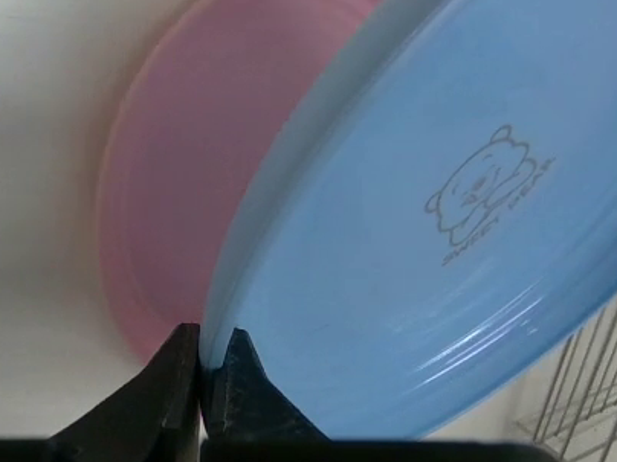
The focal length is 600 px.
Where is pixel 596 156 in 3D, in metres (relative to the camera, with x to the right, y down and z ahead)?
(0.092, -0.024, 0.207)

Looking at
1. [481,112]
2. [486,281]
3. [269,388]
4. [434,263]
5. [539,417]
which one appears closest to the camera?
[269,388]

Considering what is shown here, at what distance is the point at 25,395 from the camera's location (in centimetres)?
22.5

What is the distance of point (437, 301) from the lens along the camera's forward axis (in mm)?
209

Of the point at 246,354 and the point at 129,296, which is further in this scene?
the point at 129,296

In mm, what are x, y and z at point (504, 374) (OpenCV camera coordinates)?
(74, 55, 235)

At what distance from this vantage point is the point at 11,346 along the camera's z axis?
0.216 metres

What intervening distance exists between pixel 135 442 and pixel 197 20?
0.618ft

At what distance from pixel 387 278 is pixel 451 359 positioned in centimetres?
6.3

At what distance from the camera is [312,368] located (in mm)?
183

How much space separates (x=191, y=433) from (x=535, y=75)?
0.402ft

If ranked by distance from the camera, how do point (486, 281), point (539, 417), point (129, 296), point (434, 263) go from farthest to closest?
point (539, 417) → point (129, 296) → point (486, 281) → point (434, 263)

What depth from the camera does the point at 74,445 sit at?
0.071 m

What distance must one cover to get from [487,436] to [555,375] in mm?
91

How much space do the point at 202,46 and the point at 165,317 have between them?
11.4cm

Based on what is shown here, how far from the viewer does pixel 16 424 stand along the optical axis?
22.6cm

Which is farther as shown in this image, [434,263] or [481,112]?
[434,263]

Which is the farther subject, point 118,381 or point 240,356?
point 118,381

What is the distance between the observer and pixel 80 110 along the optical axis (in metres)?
0.208

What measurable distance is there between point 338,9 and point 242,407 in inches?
8.70

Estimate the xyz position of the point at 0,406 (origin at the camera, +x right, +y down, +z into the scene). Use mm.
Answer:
(-121, 69, 220)

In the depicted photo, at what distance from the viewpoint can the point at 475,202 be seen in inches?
7.31

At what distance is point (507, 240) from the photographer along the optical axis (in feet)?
0.696
